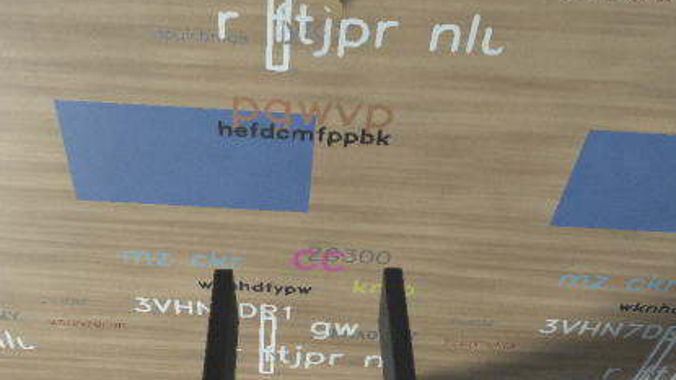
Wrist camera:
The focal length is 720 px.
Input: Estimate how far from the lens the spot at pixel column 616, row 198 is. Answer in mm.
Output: 305 mm
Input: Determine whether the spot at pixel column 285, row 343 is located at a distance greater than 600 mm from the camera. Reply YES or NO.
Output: NO
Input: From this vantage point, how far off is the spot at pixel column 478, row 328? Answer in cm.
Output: 37.0 cm
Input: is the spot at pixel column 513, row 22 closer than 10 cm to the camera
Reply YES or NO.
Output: NO
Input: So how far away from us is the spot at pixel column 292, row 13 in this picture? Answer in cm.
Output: 24.0 cm
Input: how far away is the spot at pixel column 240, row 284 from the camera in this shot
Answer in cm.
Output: 34.3 cm
